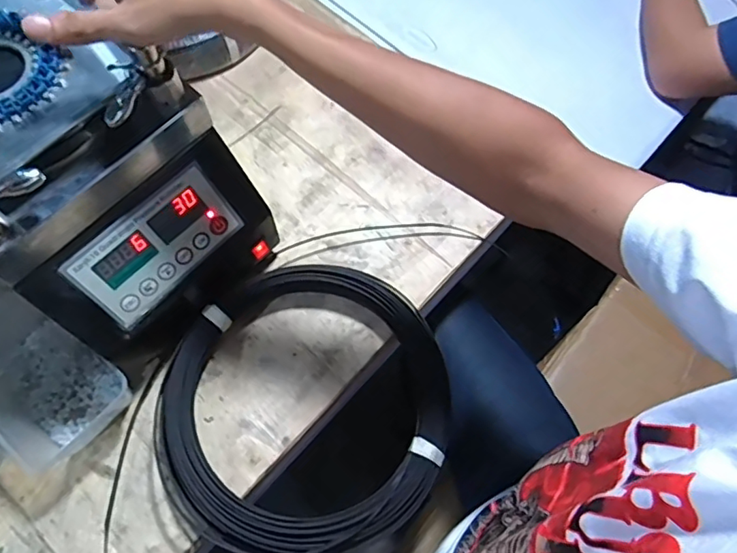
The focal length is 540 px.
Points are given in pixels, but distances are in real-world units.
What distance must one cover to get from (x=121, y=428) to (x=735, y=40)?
0.891 meters

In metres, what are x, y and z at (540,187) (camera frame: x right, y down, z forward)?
(0.118, -0.061, 0.369)

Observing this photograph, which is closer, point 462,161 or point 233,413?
point 462,161

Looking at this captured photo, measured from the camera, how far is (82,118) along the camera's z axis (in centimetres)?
41.9

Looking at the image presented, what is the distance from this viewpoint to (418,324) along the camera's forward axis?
60.3 cm

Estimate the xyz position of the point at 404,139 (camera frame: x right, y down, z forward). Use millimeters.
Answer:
(26, -101, 396)

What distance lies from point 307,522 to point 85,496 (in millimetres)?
237

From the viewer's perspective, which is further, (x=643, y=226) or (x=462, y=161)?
(x=462, y=161)

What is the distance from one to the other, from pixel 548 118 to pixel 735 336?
19.0 cm

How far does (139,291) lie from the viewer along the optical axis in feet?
1.678

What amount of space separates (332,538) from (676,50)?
0.786m

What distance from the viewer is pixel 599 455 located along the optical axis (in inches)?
13.11

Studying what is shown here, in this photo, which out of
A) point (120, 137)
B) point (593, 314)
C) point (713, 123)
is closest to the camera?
point (120, 137)

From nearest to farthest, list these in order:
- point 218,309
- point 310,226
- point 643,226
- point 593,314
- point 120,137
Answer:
point 643,226 → point 120,137 → point 218,309 → point 310,226 → point 593,314

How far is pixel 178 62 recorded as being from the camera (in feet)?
2.366

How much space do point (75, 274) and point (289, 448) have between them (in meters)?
0.285

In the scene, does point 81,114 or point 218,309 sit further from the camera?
point 218,309

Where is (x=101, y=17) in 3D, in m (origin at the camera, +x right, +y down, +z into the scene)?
(-0.179, -0.174, 0.358)

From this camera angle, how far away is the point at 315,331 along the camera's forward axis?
0.637m

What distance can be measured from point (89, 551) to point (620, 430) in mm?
522

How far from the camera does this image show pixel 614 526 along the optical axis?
273 mm

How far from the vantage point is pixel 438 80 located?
0.378 metres

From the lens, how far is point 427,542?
2.227 ft
